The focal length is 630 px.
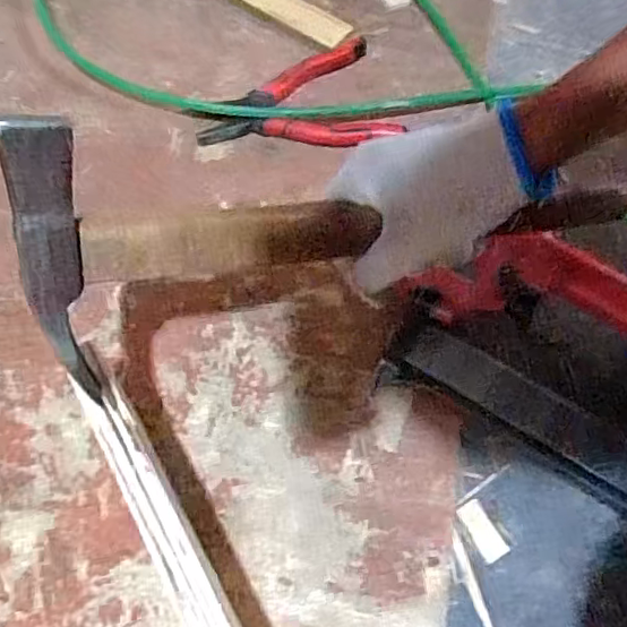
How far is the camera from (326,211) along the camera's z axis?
34.7 cm

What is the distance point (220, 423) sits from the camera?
0.452m

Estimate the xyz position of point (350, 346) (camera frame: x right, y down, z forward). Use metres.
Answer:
(0.029, 0.025, 0.476)

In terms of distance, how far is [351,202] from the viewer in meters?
0.355

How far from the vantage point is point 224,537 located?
420 mm

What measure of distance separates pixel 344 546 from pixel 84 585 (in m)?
0.161

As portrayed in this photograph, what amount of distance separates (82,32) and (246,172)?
23.9 centimetres

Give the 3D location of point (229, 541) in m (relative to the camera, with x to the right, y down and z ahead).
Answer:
(-0.052, 0.146, 0.418)

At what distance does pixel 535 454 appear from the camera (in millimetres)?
435

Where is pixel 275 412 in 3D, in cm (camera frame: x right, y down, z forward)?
(-2.5, 7.0, 45.6)

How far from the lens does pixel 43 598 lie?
0.406 meters

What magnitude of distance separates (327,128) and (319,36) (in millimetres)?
122

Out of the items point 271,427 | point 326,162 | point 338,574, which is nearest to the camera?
point 338,574

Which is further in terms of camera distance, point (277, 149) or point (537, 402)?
point (277, 149)

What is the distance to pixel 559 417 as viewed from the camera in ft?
1.443

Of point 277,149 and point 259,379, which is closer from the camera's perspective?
point 259,379

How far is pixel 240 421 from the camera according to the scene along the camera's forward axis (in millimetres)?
453

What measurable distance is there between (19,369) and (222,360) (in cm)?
14.1

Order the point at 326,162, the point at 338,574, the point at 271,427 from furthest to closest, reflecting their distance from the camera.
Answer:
the point at 326,162 > the point at 271,427 > the point at 338,574

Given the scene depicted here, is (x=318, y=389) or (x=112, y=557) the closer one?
(x=112, y=557)

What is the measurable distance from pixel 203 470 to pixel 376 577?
0.133 m

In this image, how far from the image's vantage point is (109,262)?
0.315 m

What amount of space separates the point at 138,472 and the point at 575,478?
0.286 m
